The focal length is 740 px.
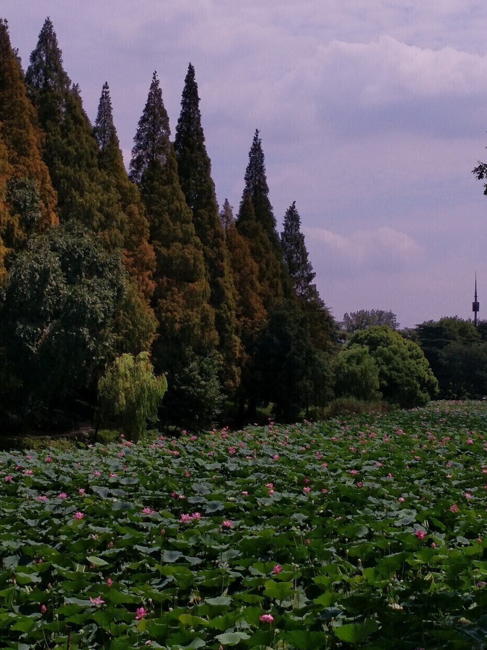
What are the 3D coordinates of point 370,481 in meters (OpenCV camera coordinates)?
(1.34, 1.65, 7.69)

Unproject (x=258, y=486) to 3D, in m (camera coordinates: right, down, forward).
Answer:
(0.15, 1.62, 7.37)

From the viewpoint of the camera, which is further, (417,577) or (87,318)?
(87,318)

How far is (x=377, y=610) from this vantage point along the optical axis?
380 centimetres

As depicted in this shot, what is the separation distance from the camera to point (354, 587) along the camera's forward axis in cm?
442

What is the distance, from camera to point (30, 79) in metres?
20.9

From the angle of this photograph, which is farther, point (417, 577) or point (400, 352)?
point (400, 352)

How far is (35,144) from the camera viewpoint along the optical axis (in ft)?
62.0

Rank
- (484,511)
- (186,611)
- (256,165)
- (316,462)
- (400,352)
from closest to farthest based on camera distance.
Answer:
(186,611), (484,511), (316,462), (256,165), (400,352)

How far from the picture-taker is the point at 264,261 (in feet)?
99.4

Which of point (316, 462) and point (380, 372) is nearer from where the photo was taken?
point (316, 462)

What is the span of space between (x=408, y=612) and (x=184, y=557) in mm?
1624

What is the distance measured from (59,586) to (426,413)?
59.8 ft

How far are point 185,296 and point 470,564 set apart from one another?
19.0 m

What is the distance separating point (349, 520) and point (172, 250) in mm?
17976

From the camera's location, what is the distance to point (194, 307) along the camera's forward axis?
75.5 feet

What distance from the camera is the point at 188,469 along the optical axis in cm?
856

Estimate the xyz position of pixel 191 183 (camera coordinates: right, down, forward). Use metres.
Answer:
(-1.82, -4.94, 26.00)

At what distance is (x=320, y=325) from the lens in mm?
34191

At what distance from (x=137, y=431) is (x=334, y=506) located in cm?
1197

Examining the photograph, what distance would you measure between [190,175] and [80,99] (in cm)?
564

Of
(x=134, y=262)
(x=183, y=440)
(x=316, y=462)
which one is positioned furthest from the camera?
(x=134, y=262)

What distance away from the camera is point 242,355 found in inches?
1007
